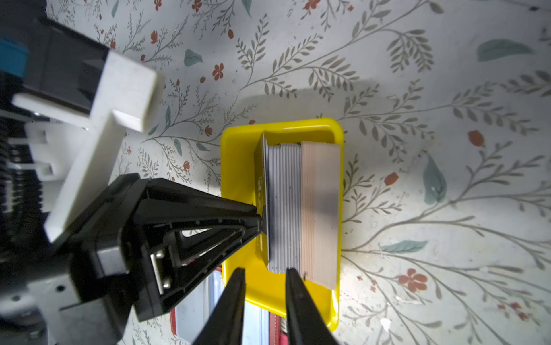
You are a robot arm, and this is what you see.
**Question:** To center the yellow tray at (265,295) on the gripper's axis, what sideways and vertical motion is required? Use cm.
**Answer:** left by 0.3 centimetres and down by 6.7 centimetres

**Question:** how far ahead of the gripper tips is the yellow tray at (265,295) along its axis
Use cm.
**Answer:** approximately 3.5 centimetres

